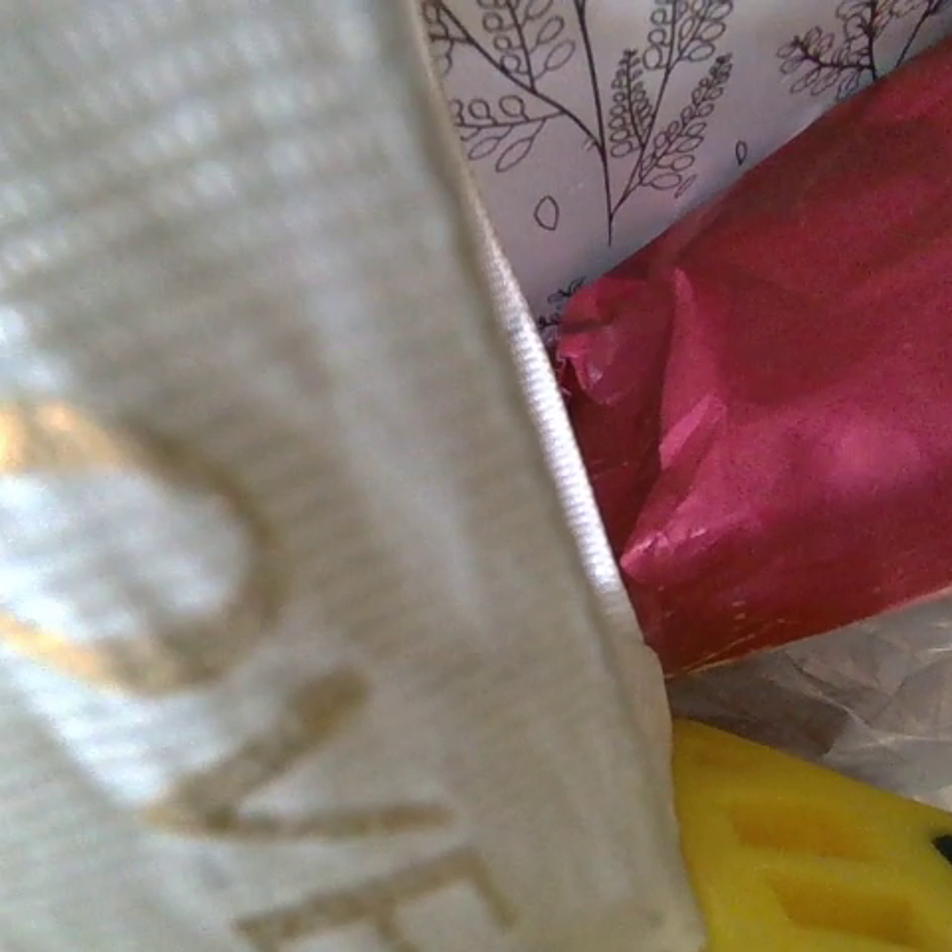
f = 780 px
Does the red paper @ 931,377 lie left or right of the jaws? right
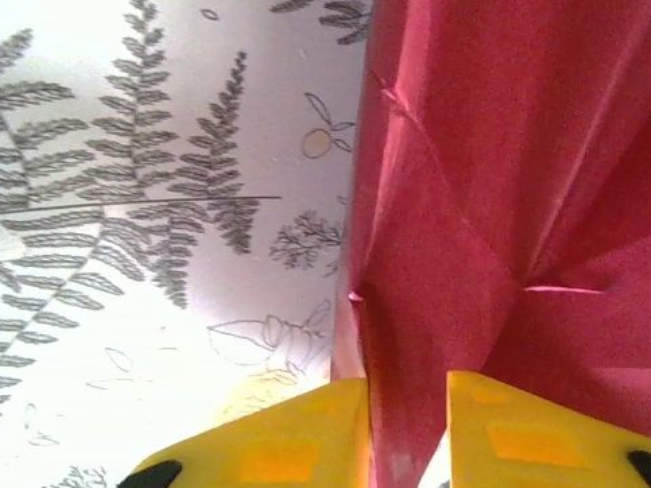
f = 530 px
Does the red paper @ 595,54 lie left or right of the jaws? right
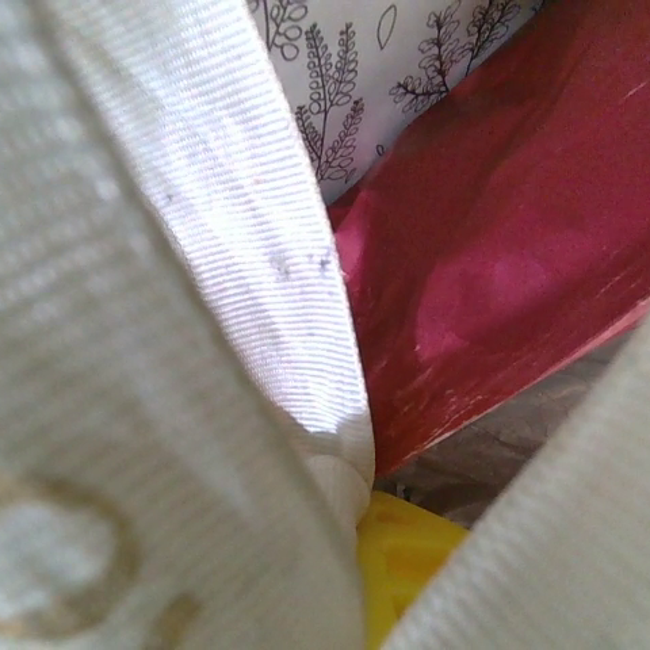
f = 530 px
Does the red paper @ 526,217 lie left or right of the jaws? right
